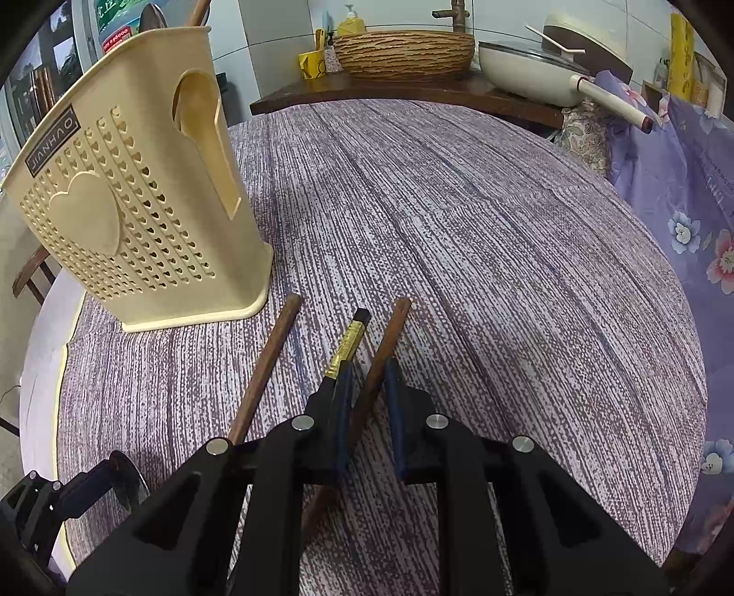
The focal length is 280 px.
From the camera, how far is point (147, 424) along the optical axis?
11.5 centimetres

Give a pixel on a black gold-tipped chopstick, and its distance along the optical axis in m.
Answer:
(351, 339), 0.136 m

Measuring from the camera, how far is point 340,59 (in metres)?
0.538

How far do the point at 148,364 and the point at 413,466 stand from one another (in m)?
0.172

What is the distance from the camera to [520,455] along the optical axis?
60mm

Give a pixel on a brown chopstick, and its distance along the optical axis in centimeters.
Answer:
(390, 339), 13.8 centimeters

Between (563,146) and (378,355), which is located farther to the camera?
(563,146)

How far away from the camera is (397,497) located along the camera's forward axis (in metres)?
0.094

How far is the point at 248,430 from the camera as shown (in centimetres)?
11.6

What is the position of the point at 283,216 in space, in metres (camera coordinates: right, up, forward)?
(-0.067, 0.064, 0.212)

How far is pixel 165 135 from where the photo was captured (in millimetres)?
69

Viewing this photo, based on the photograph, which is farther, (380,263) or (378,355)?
(380,263)

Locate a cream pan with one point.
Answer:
[528,69]

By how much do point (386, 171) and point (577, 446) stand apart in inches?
9.97

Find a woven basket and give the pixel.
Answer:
(404,51)

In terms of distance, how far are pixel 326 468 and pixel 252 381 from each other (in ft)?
0.253

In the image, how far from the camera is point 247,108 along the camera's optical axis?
2.194 ft

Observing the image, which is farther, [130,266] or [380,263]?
[380,263]

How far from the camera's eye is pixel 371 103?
1.317 ft

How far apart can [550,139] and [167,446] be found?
0.772 meters

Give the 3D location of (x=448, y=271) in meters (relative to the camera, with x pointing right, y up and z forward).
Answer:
(0.049, 0.015, 0.163)
